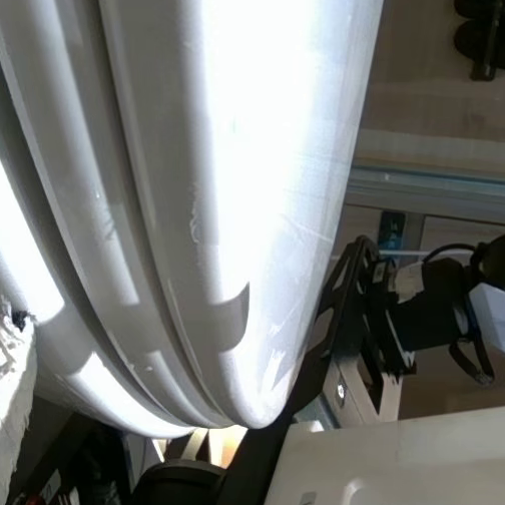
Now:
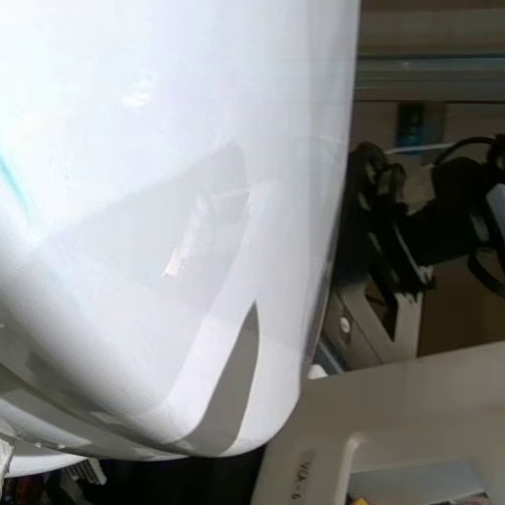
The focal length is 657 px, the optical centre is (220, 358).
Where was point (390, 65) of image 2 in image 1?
[376, 176]
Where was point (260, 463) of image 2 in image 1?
[261, 502]
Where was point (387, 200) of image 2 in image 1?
[380, 288]
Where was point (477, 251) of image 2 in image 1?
[457, 341]
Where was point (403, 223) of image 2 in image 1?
[393, 310]
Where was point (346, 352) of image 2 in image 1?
[339, 415]
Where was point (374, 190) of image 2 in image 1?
[369, 279]
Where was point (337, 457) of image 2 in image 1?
[337, 499]
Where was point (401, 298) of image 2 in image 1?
[386, 377]
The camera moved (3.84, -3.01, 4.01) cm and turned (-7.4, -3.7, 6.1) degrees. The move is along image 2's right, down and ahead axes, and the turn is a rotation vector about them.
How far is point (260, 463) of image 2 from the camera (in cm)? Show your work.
Match in image 1: (261, 502)
Lens distortion: small
With the camera's turn undone = (261, 502) rotated by (7.4, 3.7, -6.1) degrees = (313, 409)
Disparity in y = 409 - 463 = -54 px
Pixels from centre = 409 - 358 = 51 px
Depth = (focal length × move down - pixels from centre × move ahead) / disparity = (657 × (-3.01) - 51 × 4.01) / (-54) = (-1977.57 - 204.51) / (-54) = -2182.08 / (-54) = 40.4 cm
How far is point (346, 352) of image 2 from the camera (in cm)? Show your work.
Match in image 1: (339, 415)
Lens distortion: small
With the camera's turn undone = (339, 415) rotated by (7.4, 3.7, -6.1) degrees = (384, 315)
Disparity in x = 384 - 346 = 38 px
Pixels from centre = 384 - 220 = 164 px
Depth = (focal length × move right - pixels from centre × move ahead) / disparity = (657 × 3.84 - 164 × 4.01) / 38 = (2522.88 - 657.64) / 38 = 1865.24 / 38 = 49.1 cm
